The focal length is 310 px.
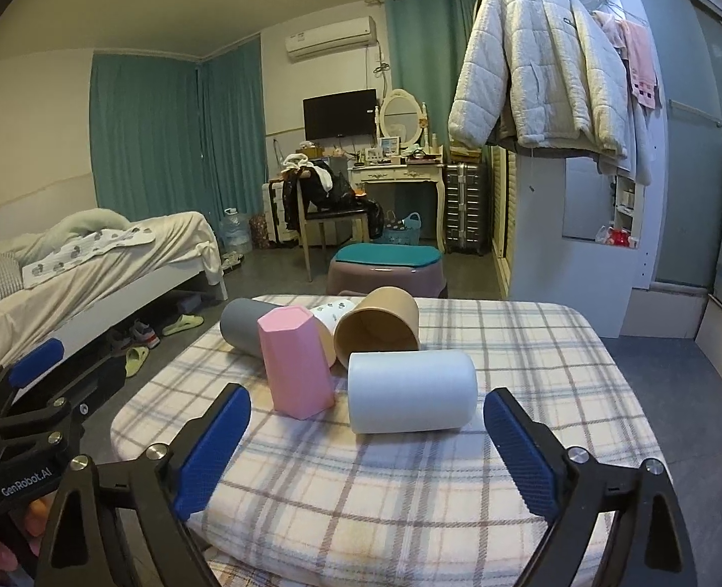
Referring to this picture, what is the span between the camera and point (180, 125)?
2.84 m

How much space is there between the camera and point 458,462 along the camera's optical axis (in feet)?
0.71

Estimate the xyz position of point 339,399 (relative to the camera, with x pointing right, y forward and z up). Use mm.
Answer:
(-22, 304, -108)

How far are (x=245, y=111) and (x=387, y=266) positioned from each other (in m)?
3.27

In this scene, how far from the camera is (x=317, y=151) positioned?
2.64m

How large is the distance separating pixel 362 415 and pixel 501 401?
0.15 meters

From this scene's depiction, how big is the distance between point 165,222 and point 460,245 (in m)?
2.07

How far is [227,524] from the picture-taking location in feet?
0.56

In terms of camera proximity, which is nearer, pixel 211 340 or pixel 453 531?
pixel 453 531

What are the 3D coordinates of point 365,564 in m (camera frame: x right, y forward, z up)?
(0.001, 0.145, -0.176)

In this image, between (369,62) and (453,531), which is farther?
(369,62)

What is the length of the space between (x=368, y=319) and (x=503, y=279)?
1456mm

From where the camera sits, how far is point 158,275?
4.506ft

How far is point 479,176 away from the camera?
2082 millimetres

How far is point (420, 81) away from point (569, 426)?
9.359 feet

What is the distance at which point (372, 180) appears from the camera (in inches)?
93.48

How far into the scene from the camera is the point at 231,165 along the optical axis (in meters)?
3.29

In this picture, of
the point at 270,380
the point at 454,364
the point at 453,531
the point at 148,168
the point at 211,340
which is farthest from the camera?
the point at 148,168

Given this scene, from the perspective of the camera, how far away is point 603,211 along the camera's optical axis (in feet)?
7.68

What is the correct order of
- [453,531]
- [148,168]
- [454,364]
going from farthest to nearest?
1. [148,168]
2. [454,364]
3. [453,531]

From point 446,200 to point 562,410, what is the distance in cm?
221.6

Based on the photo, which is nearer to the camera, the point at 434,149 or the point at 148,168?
the point at 434,149

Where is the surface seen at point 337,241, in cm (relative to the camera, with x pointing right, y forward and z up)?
(-21.6, 279.6, 47.2)
